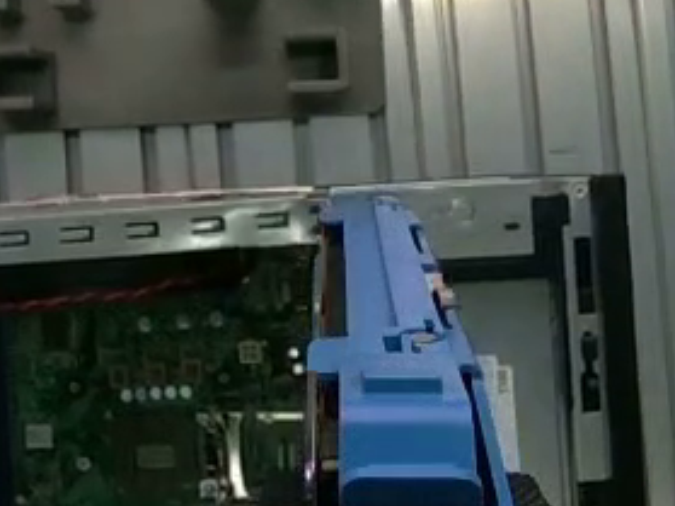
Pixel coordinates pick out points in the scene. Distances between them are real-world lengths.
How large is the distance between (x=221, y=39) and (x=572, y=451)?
0.878 feet

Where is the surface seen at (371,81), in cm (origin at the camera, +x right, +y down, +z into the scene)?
(1.7, -8.9, 49.1)

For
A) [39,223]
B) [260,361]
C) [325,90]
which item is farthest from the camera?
[260,361]

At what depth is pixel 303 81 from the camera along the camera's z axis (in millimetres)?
449

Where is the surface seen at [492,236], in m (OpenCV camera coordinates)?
(0.053, -0.006, 0.329)

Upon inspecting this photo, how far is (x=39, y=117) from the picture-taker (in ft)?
1.59

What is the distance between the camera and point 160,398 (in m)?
0.49

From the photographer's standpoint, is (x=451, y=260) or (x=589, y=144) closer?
(x=451, y=260)

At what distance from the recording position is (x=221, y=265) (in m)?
0.40

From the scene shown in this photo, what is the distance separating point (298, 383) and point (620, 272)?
0.656 feet

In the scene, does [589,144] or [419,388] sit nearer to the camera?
[419,388]

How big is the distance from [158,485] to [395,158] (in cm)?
20.3

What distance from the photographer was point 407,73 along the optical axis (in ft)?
1.63

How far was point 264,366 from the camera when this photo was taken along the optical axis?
0.48 metres

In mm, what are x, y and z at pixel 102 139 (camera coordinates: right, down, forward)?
(-122, -59, 495)

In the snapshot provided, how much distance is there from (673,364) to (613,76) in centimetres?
15.4

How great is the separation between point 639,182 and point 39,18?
32.3 cm

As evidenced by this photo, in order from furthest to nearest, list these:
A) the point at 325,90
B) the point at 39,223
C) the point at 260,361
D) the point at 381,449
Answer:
the point at 260,361
the point at 325,90
the point at 39,223
the point at 381,449

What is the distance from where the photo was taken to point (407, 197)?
32.7 centimetres

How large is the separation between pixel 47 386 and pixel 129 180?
0.363ft

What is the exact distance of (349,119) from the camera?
0.50 metres

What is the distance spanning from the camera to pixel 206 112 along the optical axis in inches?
19.21
